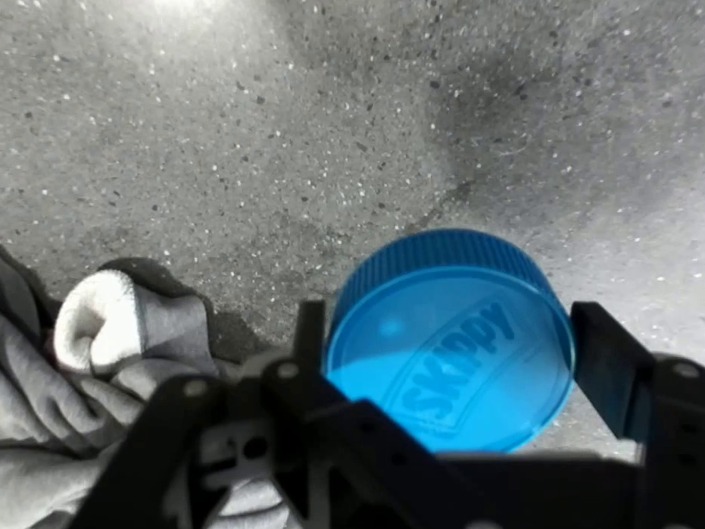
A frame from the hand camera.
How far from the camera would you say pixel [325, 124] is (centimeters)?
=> 27.7 cm.
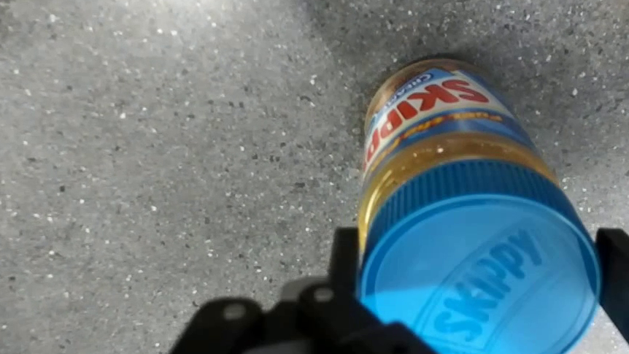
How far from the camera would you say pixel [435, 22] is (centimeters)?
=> 25.9 cm.
